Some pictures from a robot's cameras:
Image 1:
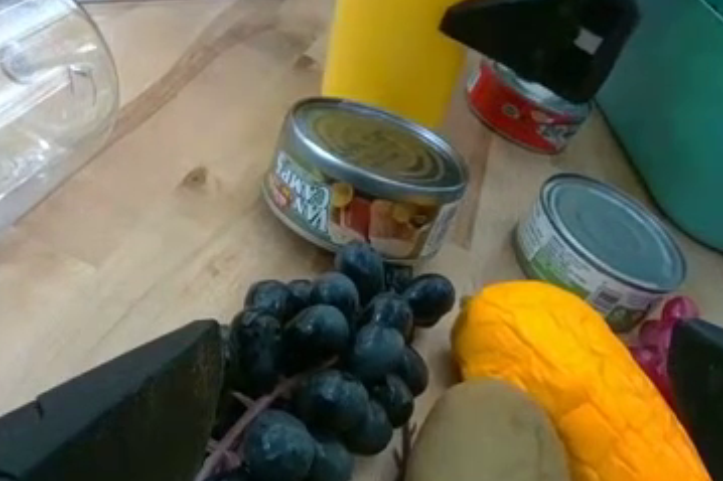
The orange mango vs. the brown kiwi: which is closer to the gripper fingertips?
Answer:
brown kiwi
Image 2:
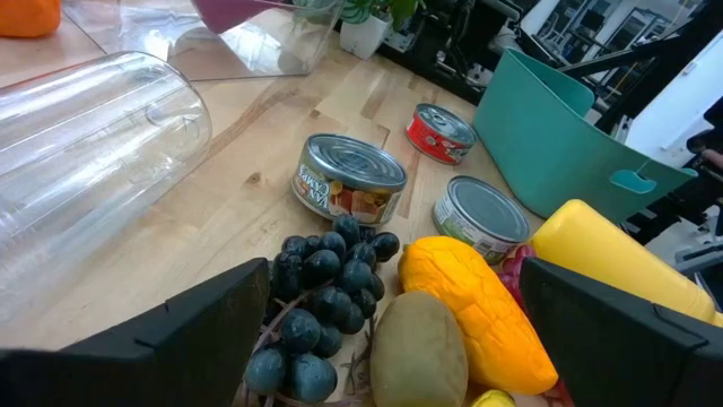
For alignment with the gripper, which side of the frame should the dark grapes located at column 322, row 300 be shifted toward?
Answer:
right
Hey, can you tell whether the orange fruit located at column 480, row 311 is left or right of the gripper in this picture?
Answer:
right
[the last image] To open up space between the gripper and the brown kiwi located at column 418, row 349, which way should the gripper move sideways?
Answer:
left
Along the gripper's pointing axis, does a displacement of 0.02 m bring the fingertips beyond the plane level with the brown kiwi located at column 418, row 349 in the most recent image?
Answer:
no
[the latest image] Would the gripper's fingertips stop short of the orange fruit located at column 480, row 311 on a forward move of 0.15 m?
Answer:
no
